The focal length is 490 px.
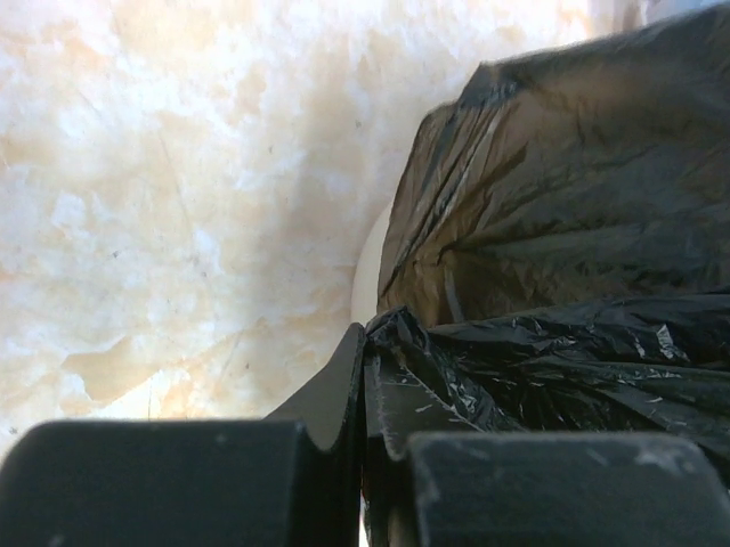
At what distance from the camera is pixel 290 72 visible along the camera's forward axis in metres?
0.290

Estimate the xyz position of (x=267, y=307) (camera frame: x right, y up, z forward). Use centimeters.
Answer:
(-5.6, -1.9, 28.5)

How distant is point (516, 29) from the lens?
0.395 metres

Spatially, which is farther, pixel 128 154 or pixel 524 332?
pixel 128 154

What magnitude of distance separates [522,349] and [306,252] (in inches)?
6.88

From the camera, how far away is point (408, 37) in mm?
337

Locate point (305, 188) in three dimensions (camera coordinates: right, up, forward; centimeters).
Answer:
(-3.6, 5.1, 29.6)

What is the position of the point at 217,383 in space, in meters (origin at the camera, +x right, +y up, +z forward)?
(-0.081, -0.060, 0.269)

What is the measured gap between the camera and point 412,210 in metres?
0.196

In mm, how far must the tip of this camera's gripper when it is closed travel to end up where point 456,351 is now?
29

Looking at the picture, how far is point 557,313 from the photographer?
145 millimetres

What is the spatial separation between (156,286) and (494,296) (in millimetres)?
170

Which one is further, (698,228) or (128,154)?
(128,154)

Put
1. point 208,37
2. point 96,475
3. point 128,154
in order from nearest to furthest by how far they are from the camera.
point 96,475
point 128,154
point 208,37

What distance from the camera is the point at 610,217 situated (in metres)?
0.156

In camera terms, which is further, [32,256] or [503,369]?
[32,256]

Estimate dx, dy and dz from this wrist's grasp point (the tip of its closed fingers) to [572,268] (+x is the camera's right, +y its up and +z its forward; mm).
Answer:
(67, 21, 11)

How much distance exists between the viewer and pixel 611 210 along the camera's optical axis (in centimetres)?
15.6

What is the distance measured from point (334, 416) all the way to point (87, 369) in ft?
0.666

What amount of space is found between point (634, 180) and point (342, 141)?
0.192m

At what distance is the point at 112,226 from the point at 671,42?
24.2cm

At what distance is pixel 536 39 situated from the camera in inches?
16.05

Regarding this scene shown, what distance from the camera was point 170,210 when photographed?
256 mm

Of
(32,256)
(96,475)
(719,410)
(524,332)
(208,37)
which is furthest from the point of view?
(208,37)

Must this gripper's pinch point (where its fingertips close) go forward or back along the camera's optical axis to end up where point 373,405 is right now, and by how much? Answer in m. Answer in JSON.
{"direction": "back", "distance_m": 0.064}

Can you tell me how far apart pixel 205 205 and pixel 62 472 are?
0.814 ft

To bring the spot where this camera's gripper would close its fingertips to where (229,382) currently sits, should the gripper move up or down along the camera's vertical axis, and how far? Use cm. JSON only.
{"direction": "down", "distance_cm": 4.1}
